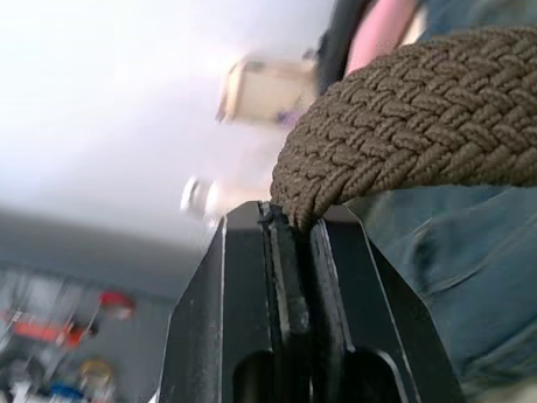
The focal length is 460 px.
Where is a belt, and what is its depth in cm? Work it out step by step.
Position in the image: (473, 104)
Edge pixels: (447, 37), (462, 183)
Apparent span = √((462 − 447)² + (183 − 37)²) = 147 px
Actual span ≈ 2.3 cm
Distance from the camera = focal length × actual span / apparent span = 460 × 2.3 / 147 = 7.2 cm
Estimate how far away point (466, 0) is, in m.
0.364
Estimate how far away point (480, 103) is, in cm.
6.7
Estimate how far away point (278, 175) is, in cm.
8.1
